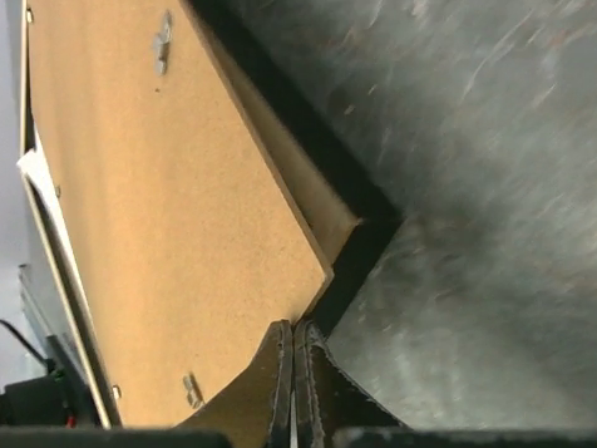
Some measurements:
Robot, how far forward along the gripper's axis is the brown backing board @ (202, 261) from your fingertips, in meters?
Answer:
0.056
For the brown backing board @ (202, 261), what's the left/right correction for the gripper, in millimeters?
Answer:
left 37
